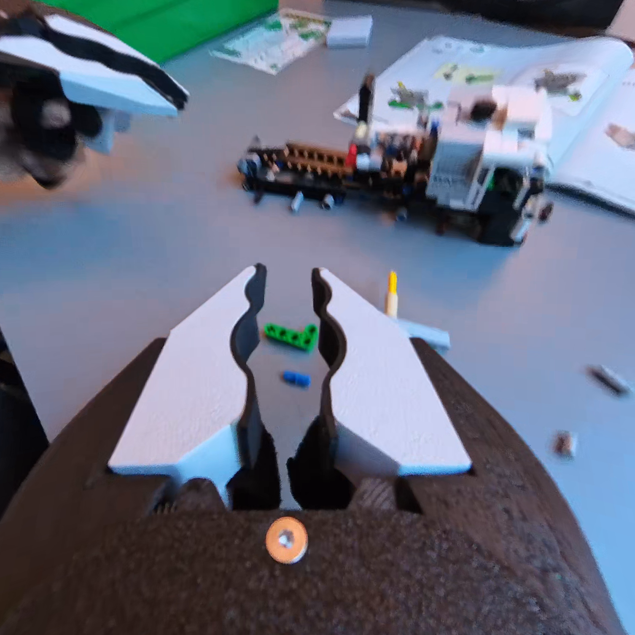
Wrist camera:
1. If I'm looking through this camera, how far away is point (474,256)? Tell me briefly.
In camera coordinates, point (474,256) has a depth of 23.2 cm.
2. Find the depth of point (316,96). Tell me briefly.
In this image, the depth of point (316,96) is roughly 34.6 cm.
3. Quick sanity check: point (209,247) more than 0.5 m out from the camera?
no
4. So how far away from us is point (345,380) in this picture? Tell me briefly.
Relative to the camera, point (345,380) sits at a depth of 8.2 cm.
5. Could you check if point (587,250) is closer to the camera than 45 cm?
yes
